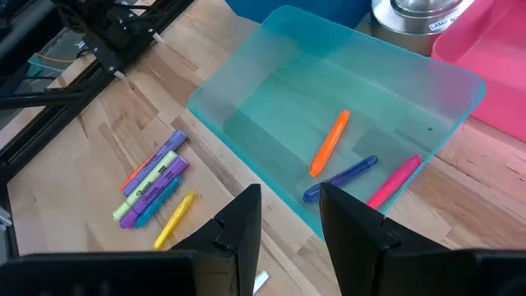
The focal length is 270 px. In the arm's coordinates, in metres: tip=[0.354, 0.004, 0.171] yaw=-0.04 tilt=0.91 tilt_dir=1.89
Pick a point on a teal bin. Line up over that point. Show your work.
Teal bin: at (309, 69)
Spot straight below the gripper: (357, 246)
Gap right in the picture: about -0.028 m
Gap up in the picture: about 0.232 m
Picture right, in the arm's axes = (cos(yaw), sin(yaw)) = (cos(-0.04), sin(-0.04)) = (0.999, -0.040)
Picture up, in the arm's axes = (-sin(yaw), cos(yaw)) = (0.040, 0.999)
Move = gap right * picture right + gap up * picture up = -0.028 * (0.999, -0.040) + 0.232 * (0.040, 0.999) = (-0.019, 0.233) m
Target = tip + move = (0.354, 0.004) + (-0.019, 0.233) = (0.335, 0.237) m
Distance to move = sqrt((-0.019)^2 + 0.233^2) = 0.234 m
Lined up before moving (within 0.02 m)? 0.234 >= 0.02, so no
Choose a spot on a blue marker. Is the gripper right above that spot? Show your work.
Blue marker: at (146, 215)
Spot straight below the gripper: (357, 246)
Gap right in the picture: about -0.259 m
Gap up in the picture: about 0.050 m
Picture right, in the arm's axes = (cos(yaw), sin(yaw)) = (cos(-0.04), sin(-0.04)) = (0.999, -0.040)
Picture up, in the arm's axes = (-sin(yaw), cos(yaw)) = (0.040, 0.999)
Move = gap right * picture right + gap up * picture up = -0.259 * (0.999, -0.040) + 0.050 * (0.040, 0.999) = (-0.257, 0.060) m
Target = tip + move = (0.354, 0.004) + (-0.257, 0.060) = (0.097, 0.064) m
Distance to move = sqrt((-0.257)^2 + 0.060^2) = 0.264 m
Lined up (within 0.02 m)? 0.264 >= 0.02, so no
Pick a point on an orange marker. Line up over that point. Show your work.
Orange marker: at (331, 140)
Spot straight below the gripper: (357, 246)
Gap right in the picture: about -0.010 m
Gap up in the picture: about 0.114 m
Picture right, in the arm's axes = (cos(yaw), sin(yaw)) = (cos(-0.04), sin(-0.04)) = (0.999, -0.040)
Picture up, in the arm's axes = (-sin(yaw), cos(yaw)) = (0.040, 0.999)
Move = gap right * picture right + gap up * picture up = -0.010 * (0.999, -0.040) + 0.114 * (0.040, 0.999) = (-0.005, 0.114) m
Target = tip + move = (0.354, 0.004) + (-0.005, 0.114) = (0.349, 0.118) m
Distance to move = sqrt((-0.005)^2 + 0.114^2) = 0.114 m
Lined up before moving (within 0.02 m)? 0.114 >= 0.02, so no
